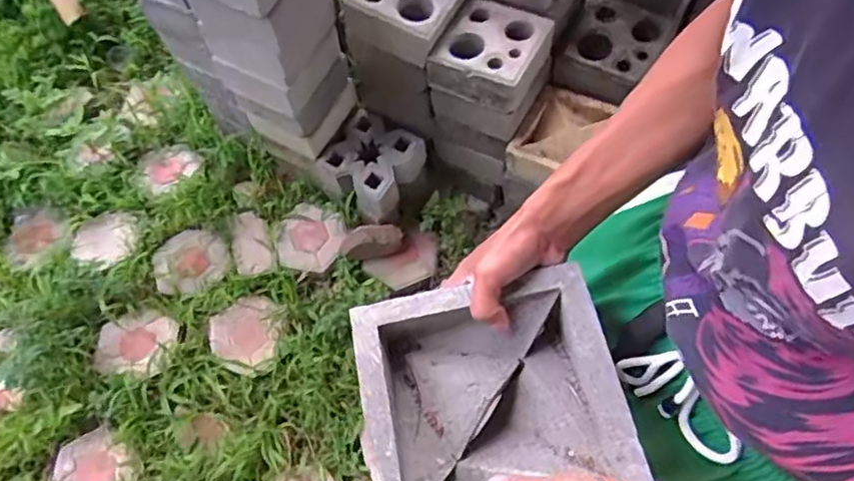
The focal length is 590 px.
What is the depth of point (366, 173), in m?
1.471
